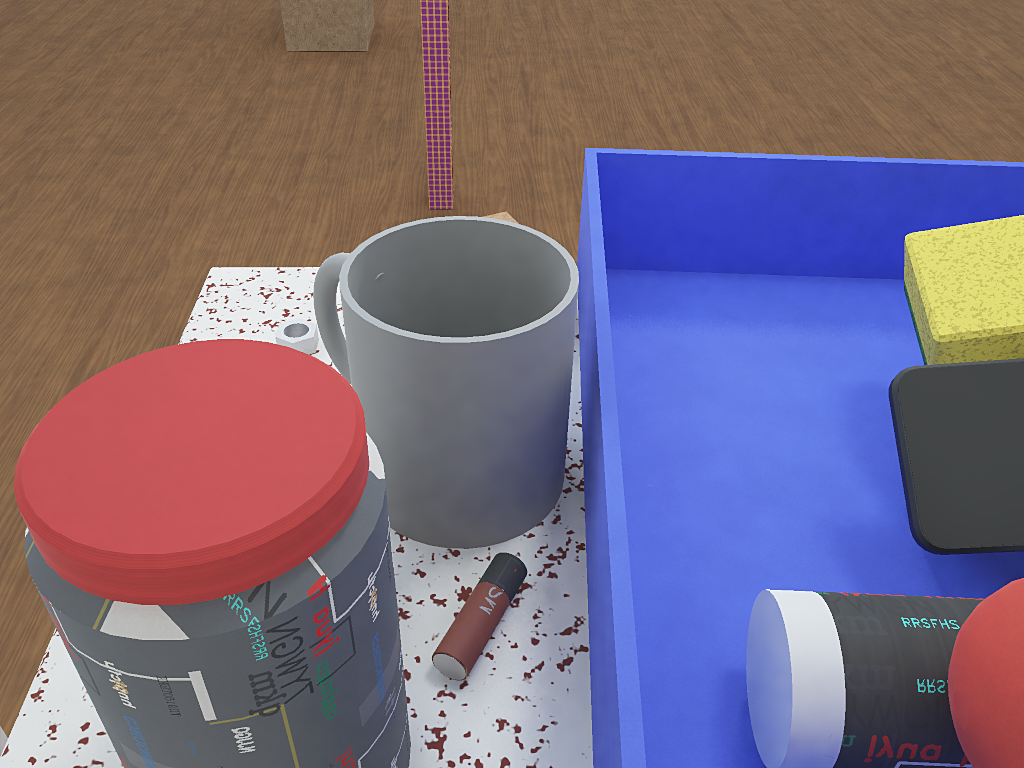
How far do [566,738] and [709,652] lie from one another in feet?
0.202

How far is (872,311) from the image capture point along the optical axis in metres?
0.497

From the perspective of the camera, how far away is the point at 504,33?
2799mm

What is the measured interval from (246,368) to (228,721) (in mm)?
81

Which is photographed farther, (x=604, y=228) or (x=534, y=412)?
(x=604, y=228)

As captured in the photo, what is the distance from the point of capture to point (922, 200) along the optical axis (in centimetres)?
49.2

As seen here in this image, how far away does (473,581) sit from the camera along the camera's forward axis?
1.144 ft

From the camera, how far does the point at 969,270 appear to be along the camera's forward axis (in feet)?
1.217

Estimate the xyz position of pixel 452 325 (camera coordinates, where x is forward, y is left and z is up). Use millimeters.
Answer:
(396, 26, 26)

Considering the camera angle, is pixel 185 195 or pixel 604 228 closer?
pixel 604 228

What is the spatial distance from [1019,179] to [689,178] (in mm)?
176

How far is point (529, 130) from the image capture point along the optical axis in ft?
7.263

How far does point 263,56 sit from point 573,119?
3.187 ft

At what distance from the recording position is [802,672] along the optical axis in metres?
0.258

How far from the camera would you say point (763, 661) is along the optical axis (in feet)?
0.945

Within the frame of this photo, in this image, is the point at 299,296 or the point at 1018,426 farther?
the point at 299,296

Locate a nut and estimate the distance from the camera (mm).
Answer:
(298, 335), 470 mm

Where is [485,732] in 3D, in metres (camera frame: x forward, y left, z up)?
(0.299, 0.009, -0.116)

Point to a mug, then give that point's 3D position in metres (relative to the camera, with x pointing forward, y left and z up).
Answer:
(458, 396), at (0.312, 0.019, -0.004)
